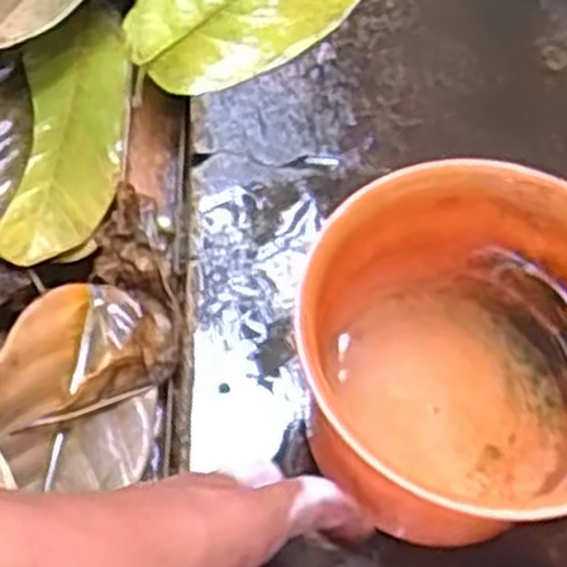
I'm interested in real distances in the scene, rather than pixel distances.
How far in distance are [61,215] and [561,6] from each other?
0.319m

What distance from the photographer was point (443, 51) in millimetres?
576

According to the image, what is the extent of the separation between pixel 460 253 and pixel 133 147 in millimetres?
234

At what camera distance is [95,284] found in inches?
21.49

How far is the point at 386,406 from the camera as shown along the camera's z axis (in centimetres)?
46.1

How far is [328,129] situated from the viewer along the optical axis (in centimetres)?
55.1

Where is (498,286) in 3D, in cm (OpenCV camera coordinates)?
(9.6, 0.1, 45.8)

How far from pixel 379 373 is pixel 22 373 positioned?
18.1cm

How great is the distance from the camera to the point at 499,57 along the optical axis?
0.577 metres

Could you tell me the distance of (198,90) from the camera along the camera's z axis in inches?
22.08

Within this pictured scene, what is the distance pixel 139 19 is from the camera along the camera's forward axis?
57.8 cm

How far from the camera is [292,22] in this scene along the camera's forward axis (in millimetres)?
583

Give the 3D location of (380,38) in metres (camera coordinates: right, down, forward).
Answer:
(0.056, -0.143, 0.578)

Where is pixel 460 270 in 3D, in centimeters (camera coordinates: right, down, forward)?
(7.9, -0.6, 45.6)

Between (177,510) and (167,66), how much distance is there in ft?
1.009

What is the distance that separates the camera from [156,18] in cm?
57.6

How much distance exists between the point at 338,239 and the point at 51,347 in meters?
0.196
